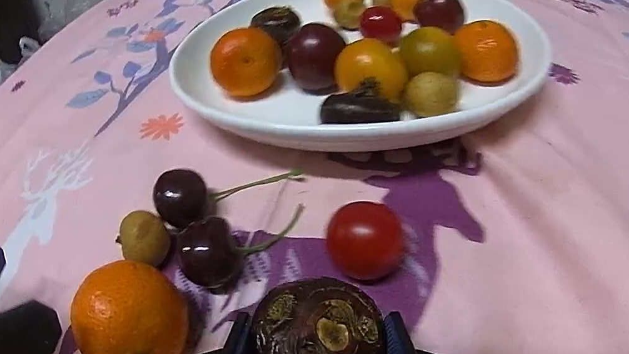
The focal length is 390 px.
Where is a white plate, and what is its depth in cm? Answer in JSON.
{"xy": [298, 127], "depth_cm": 15.9}
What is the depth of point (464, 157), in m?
0.187
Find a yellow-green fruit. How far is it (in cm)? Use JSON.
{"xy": [430, 94], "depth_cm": 17.8}
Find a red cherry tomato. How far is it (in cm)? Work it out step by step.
Location: (365, 241)
Opposite edges: (365, 202), (365, 281)
Apparent span = 281 − 202 = 79 px
Real span ≈ 3.0 cm
Depth = focal length × real span / apparent span = 390 × 3.0 / 79 = 14.8 cm
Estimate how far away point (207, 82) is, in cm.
24.3
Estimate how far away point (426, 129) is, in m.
0.153
